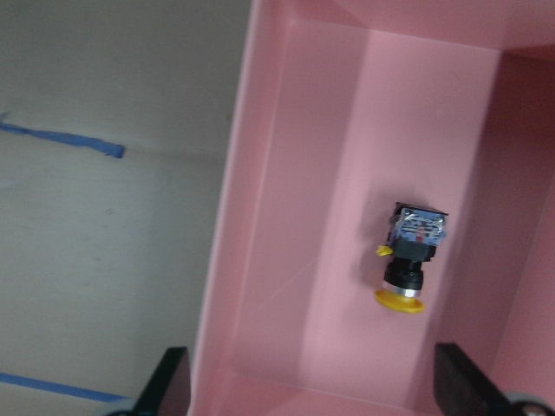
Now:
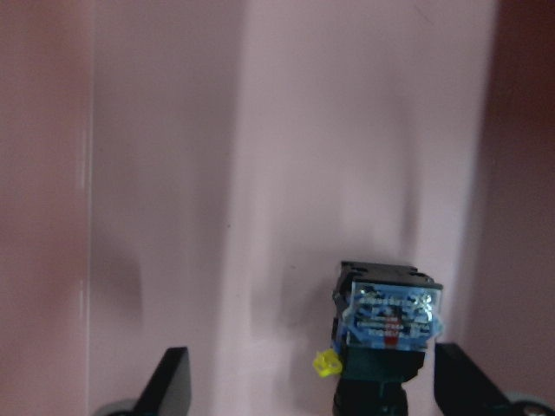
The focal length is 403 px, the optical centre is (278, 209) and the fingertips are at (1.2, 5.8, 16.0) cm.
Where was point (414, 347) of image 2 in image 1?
[431, 244]
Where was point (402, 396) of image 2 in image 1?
[421, 272]
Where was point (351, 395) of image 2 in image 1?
[395, 266]
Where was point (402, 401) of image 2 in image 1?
[421, 274]
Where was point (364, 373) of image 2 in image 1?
[404, 254]
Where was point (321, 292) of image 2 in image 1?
[382, 218]
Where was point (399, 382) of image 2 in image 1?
[421, 261]
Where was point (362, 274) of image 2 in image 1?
[408, 205]
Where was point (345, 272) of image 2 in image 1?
[398, 205]
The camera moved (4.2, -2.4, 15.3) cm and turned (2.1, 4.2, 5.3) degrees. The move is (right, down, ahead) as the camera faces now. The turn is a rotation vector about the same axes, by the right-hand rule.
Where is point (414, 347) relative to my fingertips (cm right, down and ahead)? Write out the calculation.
In image 1: (431, 244)
Lens distortion: small
With the camera's turn undone = (431, 244) rotated by (-2.1, -4.2, -5.3) degrees = (402, 245)
Parallax in y = 245 − 347 = -102 px
Pixels from centre = 245 − 209 = 36 px
Depth = (focal length × move down − pixels from centre × move ahead) / parallax = (403 × (-2.4) − 36 × 15.3) / (-102) = (-967.2 − 550.8) / (-102) = -1518 / (-102) = 14.9 cm
Right of the camera = (x − centre x) × depth / focal length = (414 − 278) × 14.9 / 403 = 5.0 cm
Down from the camera = (y − centre y) × depth / focal length = (347 − 209) × 14.9 / 403 = 5.1 cm
Offset = (right, down, depth) − fingertips = (5.0, 5.1, 14.9) − (1.2, 5.8, 16.0) = (3.8, -0.7, -1.1) cm
Between the fingers? maybe
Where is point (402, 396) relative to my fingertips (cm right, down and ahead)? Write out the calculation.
In image 1: (421, 272)
Lens distortion: small
With the camera's turn undone = (421, 272) rotated by (-2.1, -4.2, -5.3) degrees = (395, 274)
Parallax in y = 274 − 396 = -122 px
Pixels from centre = 274 − 209 = 65 px
Depth = (focal length × move down − pixels from centre × move ahead) / parallax = (403 × (-2.4) − 65 × 15.3) / (-122) = (-967.2 − 994.5) / (-122) = -1961.7 / (-122) = 16.1 cm
Right of the camera = (x − centre x) × depth / focal length = (402 − 278) × 16.1 / 403 = 5.0 cm
Down from the camera = (y − centre y) × depth / focal length = (396 − 209) × 16.1 / 403 = 7.5 cm
Offset = (right, down, depth) − fingertips = (5.0, 7.5, 16.1) − (1.2, 5.8, 16.0) = (3.8, 1.7, 0.1) cm
Between the fingers? no
